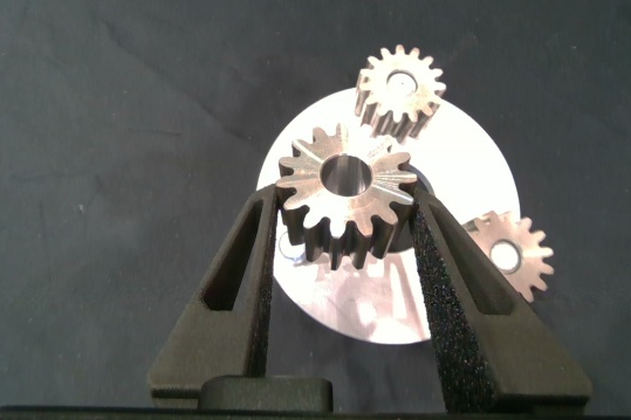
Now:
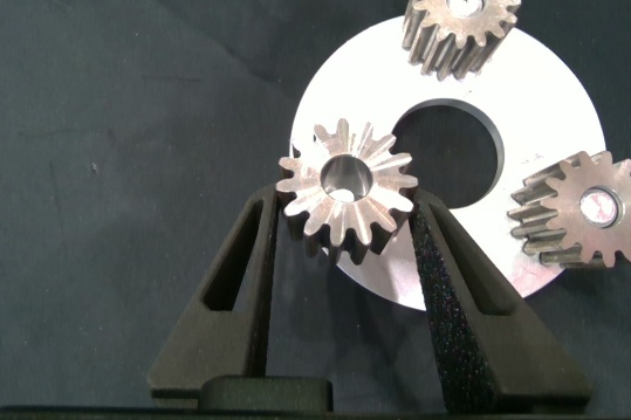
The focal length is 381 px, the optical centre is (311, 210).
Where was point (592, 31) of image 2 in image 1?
[511, 106]
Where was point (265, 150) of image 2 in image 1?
[234, 198]
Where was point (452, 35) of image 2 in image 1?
[390, 112]
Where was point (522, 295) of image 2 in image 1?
hidden
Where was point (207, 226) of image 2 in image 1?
[181, 263]
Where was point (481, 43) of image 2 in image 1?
[414, 119]
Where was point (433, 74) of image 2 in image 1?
[379, 138]
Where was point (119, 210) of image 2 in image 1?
[102, 247]
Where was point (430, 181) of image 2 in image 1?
hidden
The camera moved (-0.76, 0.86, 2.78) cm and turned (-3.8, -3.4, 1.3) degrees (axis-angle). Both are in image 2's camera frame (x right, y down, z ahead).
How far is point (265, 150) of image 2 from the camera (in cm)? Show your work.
Match in image 1: (234, 198)
Lens distortion: small
With the camera's turn undone = (234, 198) rotated by (3.8, 3.4, -1.3) degrees = (256, 174)
Disparity in y = 174 − 150 = 24 px
Pixels from centre = 174 − 210 = -36 px
Depth = (focal length × move down − pixels from centre × move ahead) / disparity = (381 × 0.86 − (-36) × 2.78) / 24 = (327.66 − (-100.08)) / 24 = 427.74 / 24 = 17.8 cm
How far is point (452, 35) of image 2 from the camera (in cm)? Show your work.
Match in image 1: (390, 112)
Lens distortion: small
With the camera's turn undone = (390, 112) rotated by (3.8, 3.4, -1.3) degrees = (413, 81)
Disparity in y = 81 − 35 = 46 px
Pixels from centre = 81 − 210 = -129 px
Depth = (focal length × move down − pixels from centre × move ahead) / disparity = (381 × 0.86 − (-129) × 2.78) / 46 = (327.66 − (-358.62)) / 46 = 686.28 / 46 = 14.9 cm
